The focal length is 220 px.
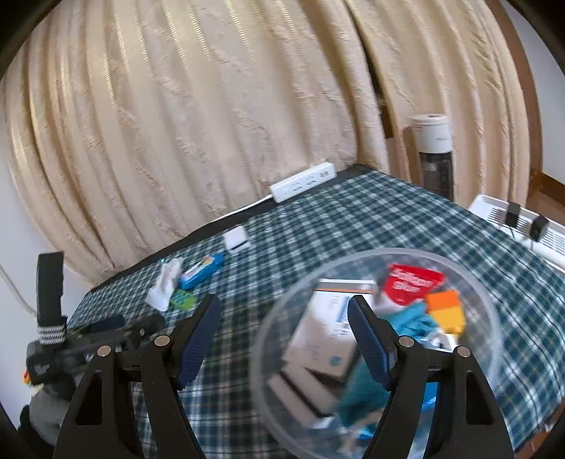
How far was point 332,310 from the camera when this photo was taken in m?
0.201

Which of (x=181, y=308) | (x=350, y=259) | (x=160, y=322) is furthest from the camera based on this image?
(x=181, y=308)

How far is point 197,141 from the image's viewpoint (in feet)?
1.610

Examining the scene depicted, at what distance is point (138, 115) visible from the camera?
0.412 meters

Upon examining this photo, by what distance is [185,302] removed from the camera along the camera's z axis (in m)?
0.330

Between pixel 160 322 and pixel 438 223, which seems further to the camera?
pixel 438 223

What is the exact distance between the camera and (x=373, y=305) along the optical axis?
0.616 ft

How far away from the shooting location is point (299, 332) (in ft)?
0.654

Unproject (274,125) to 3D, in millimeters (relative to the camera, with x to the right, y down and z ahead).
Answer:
(-22, -298, 517)

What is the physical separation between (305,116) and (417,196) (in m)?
0.335

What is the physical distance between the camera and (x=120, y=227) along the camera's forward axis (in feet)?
1.806

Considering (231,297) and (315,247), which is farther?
(315,247)

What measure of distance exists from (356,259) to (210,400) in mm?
233

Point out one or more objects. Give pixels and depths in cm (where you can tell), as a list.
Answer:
- tall fan (434, 155): 46.9 cm
- white carton (323, 339): 18.0 cm
- bowl (494, 314)
- red packet (411, 282): 19.2 cm
- orange block (446, 312): 13.8 cm

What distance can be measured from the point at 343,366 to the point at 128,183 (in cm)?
67.1

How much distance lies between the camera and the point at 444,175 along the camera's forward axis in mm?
507

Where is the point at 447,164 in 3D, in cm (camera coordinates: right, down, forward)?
(48.4, -22.0, 47.8)

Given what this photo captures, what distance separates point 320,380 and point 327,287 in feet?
0.334
